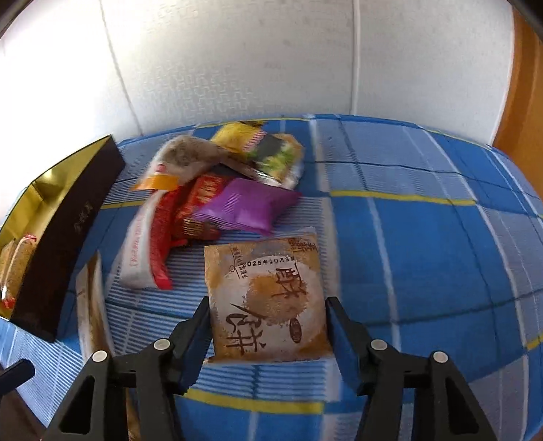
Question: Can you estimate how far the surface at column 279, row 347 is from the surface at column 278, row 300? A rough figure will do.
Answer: 23 millimeters

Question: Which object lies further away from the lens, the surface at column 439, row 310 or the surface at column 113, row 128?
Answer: the surface at column 113, row 128

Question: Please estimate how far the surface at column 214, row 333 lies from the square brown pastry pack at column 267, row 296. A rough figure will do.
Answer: 32 millimeters

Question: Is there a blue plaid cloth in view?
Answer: yes

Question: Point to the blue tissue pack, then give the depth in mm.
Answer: I can't tell, because I don't see any blue tissue pack.

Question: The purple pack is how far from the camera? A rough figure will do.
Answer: 135 millimeters

